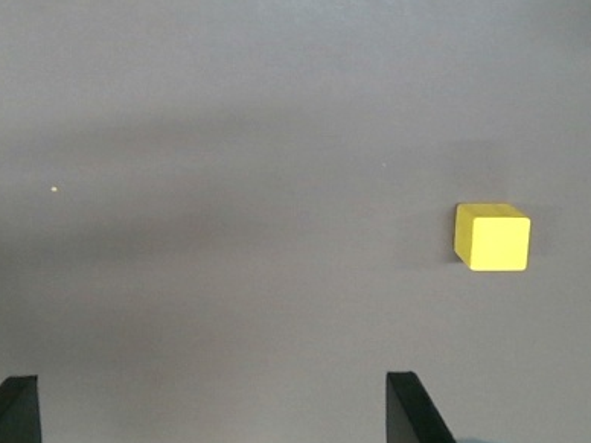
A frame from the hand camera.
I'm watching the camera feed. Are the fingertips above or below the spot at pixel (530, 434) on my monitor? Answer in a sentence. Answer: The fingertips appear above the spot at pixel (530, 434) in the picture.
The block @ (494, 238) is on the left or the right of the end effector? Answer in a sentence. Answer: The lateral correction needed for the block @ (494, 238) is to the right.
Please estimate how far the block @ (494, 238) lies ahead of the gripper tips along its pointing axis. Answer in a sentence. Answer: Along the gripper's pointing direction, the block @ (494, 238) lies ahead of the fingertips by 344 millimetres.
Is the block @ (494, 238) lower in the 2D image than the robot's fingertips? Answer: No.
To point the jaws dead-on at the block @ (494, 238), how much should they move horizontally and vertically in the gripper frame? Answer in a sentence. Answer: Aligning the claw with the block @ (494, 238) in the gripper's frame takes 225 millimetres right and 40 millimetres down.
